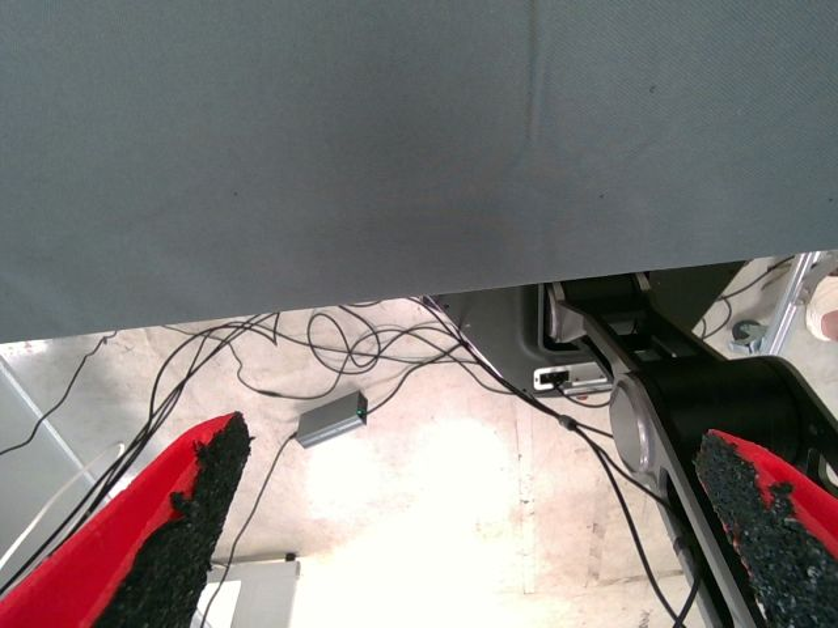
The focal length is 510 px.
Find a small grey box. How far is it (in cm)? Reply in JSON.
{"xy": [327, 421], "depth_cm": 139.1}
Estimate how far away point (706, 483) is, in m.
0.10
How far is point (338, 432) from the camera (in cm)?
138.9
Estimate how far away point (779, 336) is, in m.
1.26
